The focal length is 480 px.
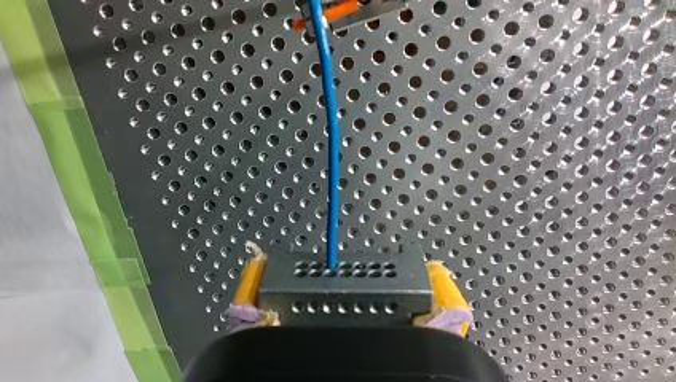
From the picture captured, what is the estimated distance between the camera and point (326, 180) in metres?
0.338

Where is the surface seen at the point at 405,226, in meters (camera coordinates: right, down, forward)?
(0.049, 0.017, 0.354)

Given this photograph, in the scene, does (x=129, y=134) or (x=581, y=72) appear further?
(x=129, y=134)

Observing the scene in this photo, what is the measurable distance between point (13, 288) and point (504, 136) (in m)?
0.412

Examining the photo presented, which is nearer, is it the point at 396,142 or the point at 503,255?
the point at 396,142

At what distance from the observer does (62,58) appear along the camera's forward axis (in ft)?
1.027

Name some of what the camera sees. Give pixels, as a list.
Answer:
- orange-marked clip (343, 13)
- black connector (343, 280)

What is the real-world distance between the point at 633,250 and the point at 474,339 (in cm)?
13.6

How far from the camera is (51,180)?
1.163 ft

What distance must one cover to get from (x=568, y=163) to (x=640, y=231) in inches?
3.06

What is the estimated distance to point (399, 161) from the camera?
0.329 m

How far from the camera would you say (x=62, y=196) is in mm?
359

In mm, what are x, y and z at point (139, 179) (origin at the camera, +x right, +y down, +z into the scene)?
(-145, -18, 347)

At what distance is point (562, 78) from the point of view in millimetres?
300

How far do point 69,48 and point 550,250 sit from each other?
360 mm

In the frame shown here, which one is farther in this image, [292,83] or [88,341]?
[88,341]

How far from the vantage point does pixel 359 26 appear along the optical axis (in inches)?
11.58

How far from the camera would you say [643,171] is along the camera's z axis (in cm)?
32.2
